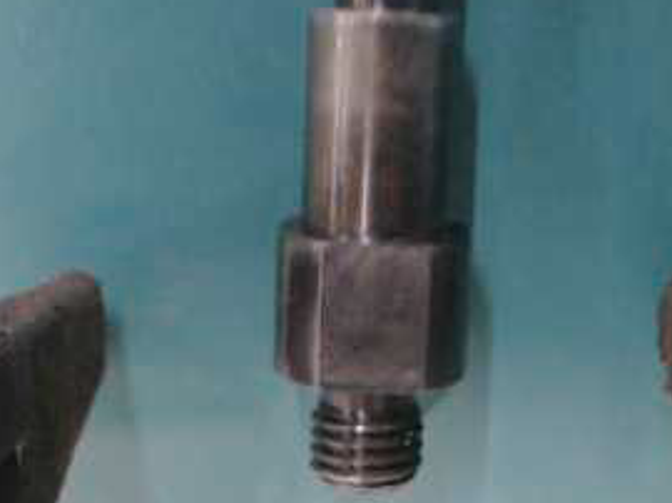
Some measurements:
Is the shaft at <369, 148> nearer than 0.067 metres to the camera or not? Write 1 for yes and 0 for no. 0
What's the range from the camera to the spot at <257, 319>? 0.173 metres
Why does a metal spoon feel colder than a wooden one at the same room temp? Metal conducts heat away from your hand faster than wood does.
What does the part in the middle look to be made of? Metal, probably steel.
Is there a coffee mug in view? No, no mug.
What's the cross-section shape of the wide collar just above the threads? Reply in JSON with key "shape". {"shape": "hexagon"}
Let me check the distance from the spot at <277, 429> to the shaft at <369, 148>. 0.037 metres
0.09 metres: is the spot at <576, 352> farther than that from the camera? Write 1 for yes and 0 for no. 1
